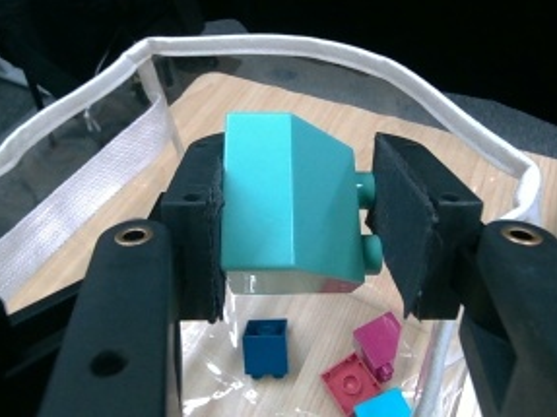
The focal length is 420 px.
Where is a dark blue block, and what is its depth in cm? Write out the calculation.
Position in the image: (266, 348)
Endpoints: (262, 318), (267, 376)
Apparent size = √((267 − 262)² + (376 − 318)²) = 58 px
Real size ≈ 4.0 cm
Depth = focal length × real size / apparent size = 420 × 4.0 / 58 = 29.0 cm
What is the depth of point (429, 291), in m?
0.086
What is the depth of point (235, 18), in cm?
142.3
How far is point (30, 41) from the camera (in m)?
0.866
